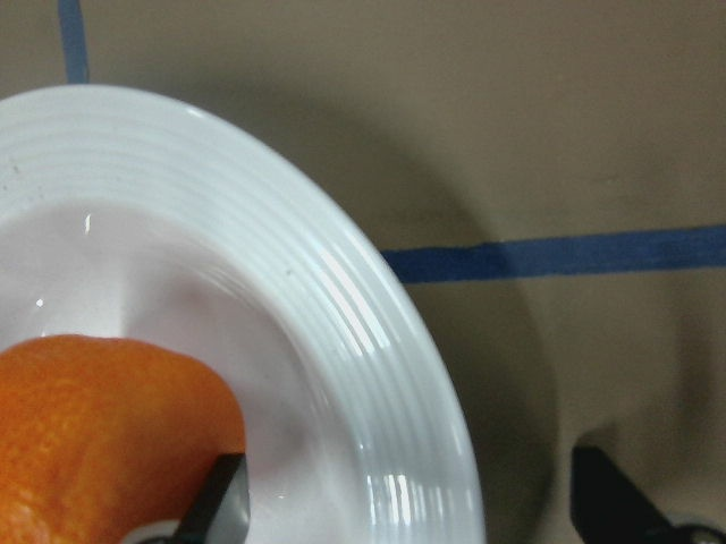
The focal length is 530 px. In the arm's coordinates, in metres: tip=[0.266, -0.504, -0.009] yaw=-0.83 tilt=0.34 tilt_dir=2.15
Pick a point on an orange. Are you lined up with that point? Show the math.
Orange: pixel (117, 425)
Spot straight below the gripper: (404, 461)
Gap right in the image ≈ -0.050 m
Gap up in the image ≈ 0.027 m
Image right, in the arm's axes = (cos(yaw), sin(yaw)) = (cos(-0.83), sin(-0.83)) = (0.675, -0.738)
Image up, in the arm's axes = (-sin(yaw), cos(yaw)) = (0.738, 0.675)
Move = gap right * image right + gap up * image up = -0.050 * (0.675, -0.738) + 0.027 * (0.738, 0.675) = (-0.014, 0.055) m
New position = tip + move = (0.266, -0.504) + (-0.014, 0.055) = (0.252, -0.449) m
Length of the move = sqrt((-0.014)^2 + 0.055^2) = 0.057 m
Lined up (within 0.02 m)? 0.057 >= 0.02, so no
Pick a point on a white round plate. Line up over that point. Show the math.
White round plate: pixel (154, 226)
Spot straight below the gripper: (404, 461)
Gap right in the image ≈ -0.061 m
Gap up in the image ≈ 0.074 m
Image right, in the arm's axes = (cos(yaw), sin(yaw)) = (cos(-0.83), sin(-0.83)) = (0.675, -0.738)
Image up, in the arm's axes = (-sin(yaw), cos(yaw)) = (0.738, 0.675)
Move = gap right * image right + gap up * image up = -0.061 * (0.675, -0.738) + 0.074 * (0.738, 0.675) = (0.013, 0.095) m
New position = tip + move = (0.266, -0.504) + (0.013, 0.095) = (0.279, -0.409) m
Length of the move = sqrt(0.013^2 + 0.095^2) = 0.096 m
Lined up to begin with (within 0.02 m)? 0.096 >= 0.02, so no
